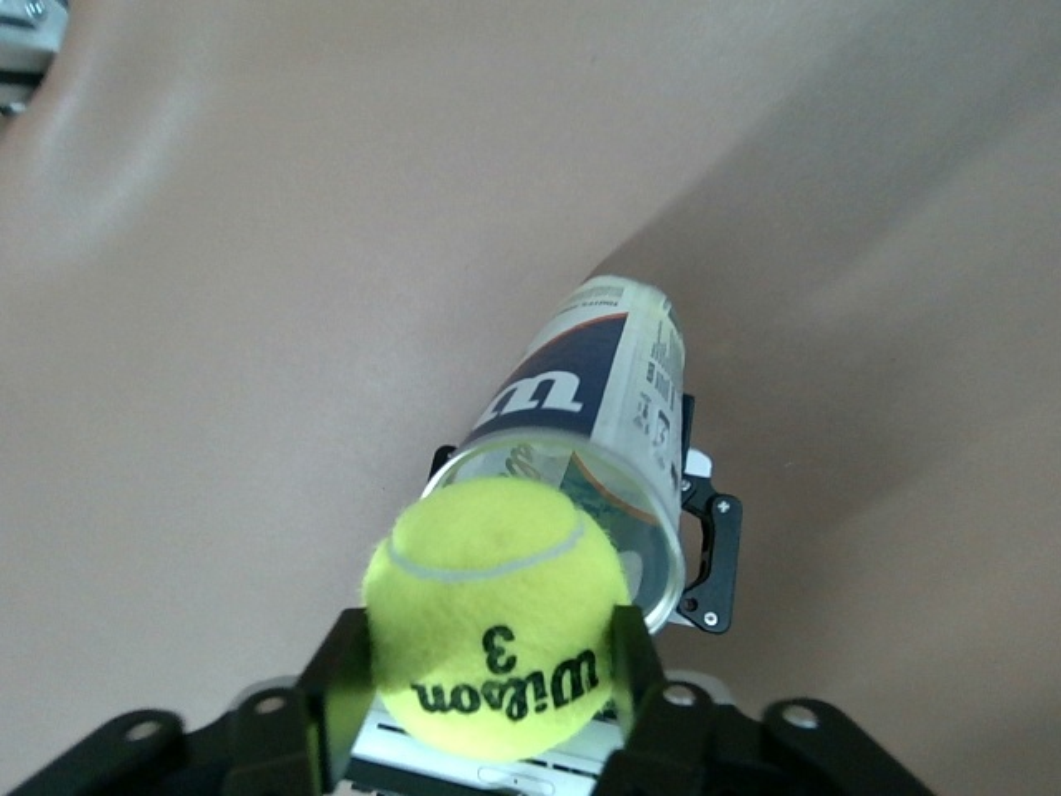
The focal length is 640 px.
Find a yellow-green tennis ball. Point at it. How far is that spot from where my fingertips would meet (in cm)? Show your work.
Where the fingertips would meet: at (492, 634), depth ~ 16.4 cm
Yellow-green tennis ball: at (494, 584), depth ~ 13.7 cm
Ahead = object depth - fingertip depth = 13.7 - 16.4 = -2.7 cm
Right of the fingertips ~ 0.2 cm
Down from the fingertips ~ -2.1 cm
Total distance = sqrt(ahead**2 + right**2 + down**2) = sqrt((-2.7)**2 + 0.2**2 + (-2.1)**2) = 3.4 cm
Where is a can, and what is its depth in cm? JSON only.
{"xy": [584, 418], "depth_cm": 18.1}
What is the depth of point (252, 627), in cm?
50.1
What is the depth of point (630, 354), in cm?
22.9
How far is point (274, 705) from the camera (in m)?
0.112
